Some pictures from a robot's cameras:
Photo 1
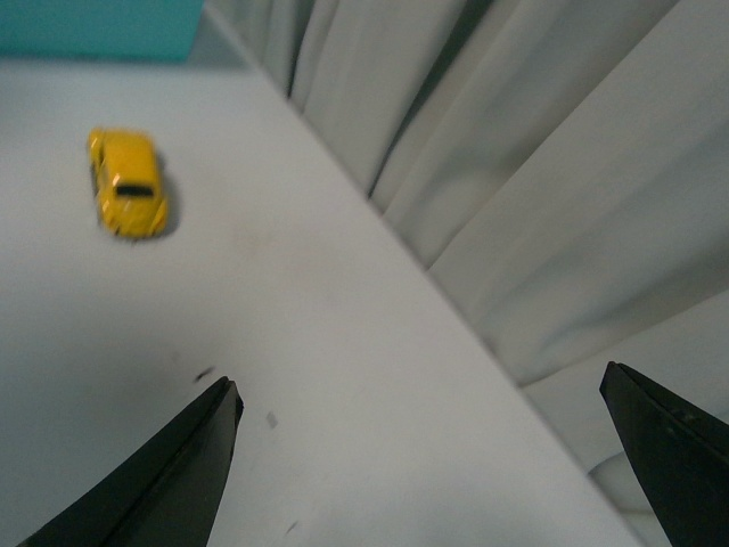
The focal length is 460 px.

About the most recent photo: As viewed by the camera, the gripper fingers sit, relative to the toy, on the right.
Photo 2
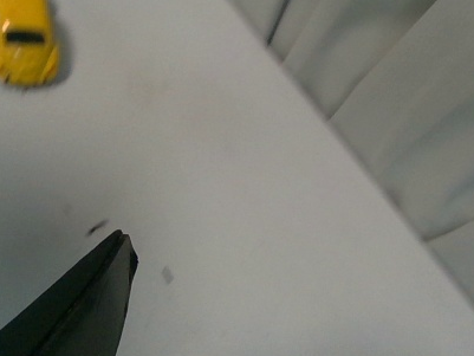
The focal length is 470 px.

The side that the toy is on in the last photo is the left.
